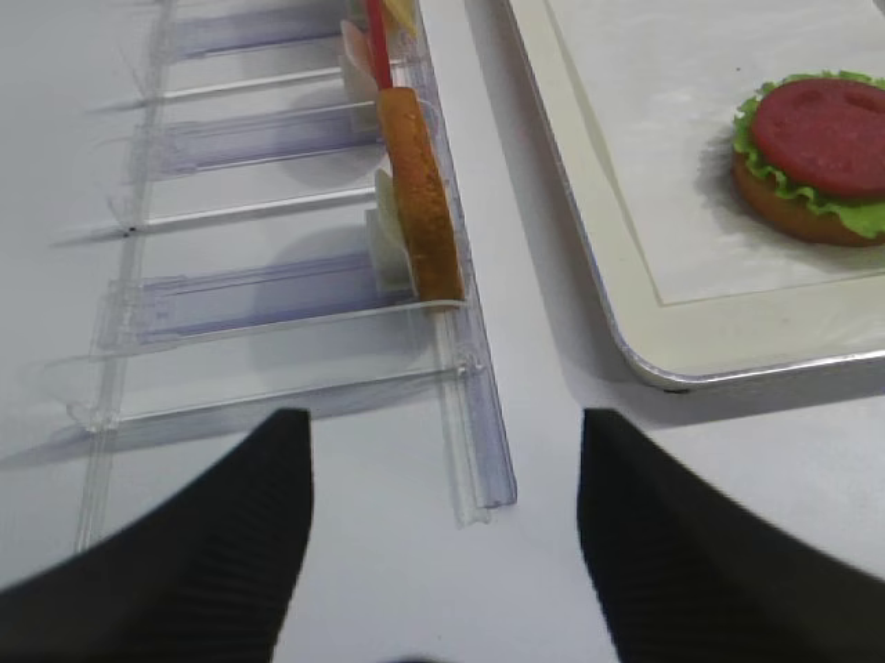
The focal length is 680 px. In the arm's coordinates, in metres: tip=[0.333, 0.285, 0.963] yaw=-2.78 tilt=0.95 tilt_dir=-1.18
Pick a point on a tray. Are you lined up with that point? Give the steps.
Tray: pixel (683, 346)
Spot straight below the gripper: (466, 606)
Error right in the picture ≈ 0.101 m
Error up in the picture ≈ 0.107 m
Picture right, in the arm's axes = (cos(yaw), sin(yaw)) = (cos(-2.78), sin(-2.78)) = (-0.935, -0.354)
Picture up, in the arm's axes = (-sin(yaw), cos(yaw)) = (0.354, -0.935)
Move = error right × picture right + error up × picture up = 0.101 × (-0.935, -0.354) + 0.107 × (0.354, -0.935) = (-0.057, -0.136) m
Target = tip + move = (0.333, 0.285) + (-0.057, -0.136) = (0.276, 0.149) m
Distance to move = √((-0.057)² + (-0.136)²) = 0.147 m
Lined up (within 0.02 m)? 0.147 ≥ 0.02, so no
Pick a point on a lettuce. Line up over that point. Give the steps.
Lettuce: pixel (862, 217)
Spot straight below the gripper: (466, 606)
Error right in the picture ≈ 0.188 m
Error up in the picture ≈ 0.160 m
Picture right, in the arm's axes = (cos(yaw), sin(yaw)) = (cos(-2.78), sin(-2.78)) = (-0.935, -0.354)
Picture up, in the arm's axes = (-sin(yaw), cos(yaw)) = (0.354, -0.935)
Move = error right × picture right + error up × picture up = 0.188 × (-0.935, -0.354) + 0.160 × (0.354, -0.935) = (-0.119, -0.216) m
Target = tip + move = (0.333, 0.285) + (-0.119, -0.216) = (0.214, 0.069) m
Distance to move = √((-0.119)² + (-0.216)²) = 0.247 m
Lined up before moving (within 0.02 m)? 0.247 ≥ 0.02, so no
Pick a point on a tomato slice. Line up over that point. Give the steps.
Tomato slice: pixel (819, 127)
Spot straight below the gripper: (466, 606)
Error right in the picture ≈ 0.182 m
Error up in the picture ≈ 0.213 m
Picture right, in the arm's axes = (cos(yaw), sin(yaw)) = (cos(-2.78), sin(-2.78)) = (-0.935, -0.354)
Picture up, in the arm's axes = (-sin(yaw), cos(yaw)) = (0.354, -0.935)
Move = error right × picture right + error up × picture up = 0.182 × (-0.935, -0.354) + 0.213 × (0.354, -0.935) = (-0.095, -0.264) m
Target = tip + move = (0.333, 0.285) + (-0.095, -0.264) = (0.238, 0.021) m
Distance to move = √((-0.095)² + (-0.264)²) = 0.281 m
Lined up before moving (within 0.02 m)? 0.281 ≥ 0.02, so no
